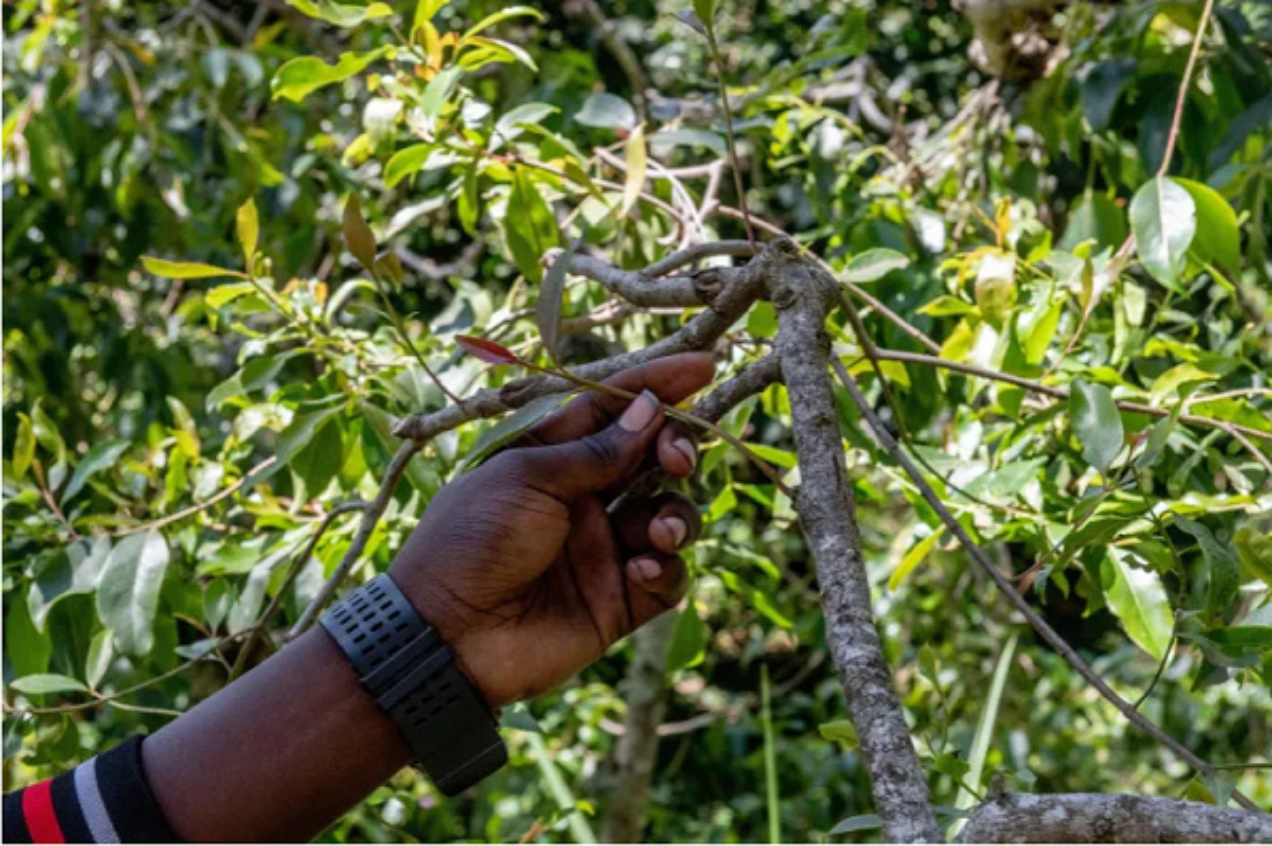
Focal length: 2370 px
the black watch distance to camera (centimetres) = 78.2
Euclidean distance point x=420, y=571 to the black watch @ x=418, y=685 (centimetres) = 4.1
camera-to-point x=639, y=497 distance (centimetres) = 80.9
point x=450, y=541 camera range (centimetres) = 79.3
